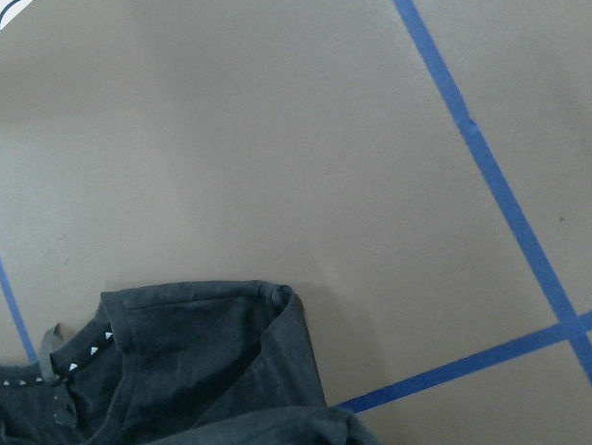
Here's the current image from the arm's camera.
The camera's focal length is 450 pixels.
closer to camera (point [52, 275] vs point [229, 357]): point [229, 357]
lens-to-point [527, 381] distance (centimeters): 26
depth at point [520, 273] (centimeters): 26
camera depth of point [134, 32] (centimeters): 35
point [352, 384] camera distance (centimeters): 29
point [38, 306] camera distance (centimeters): 38
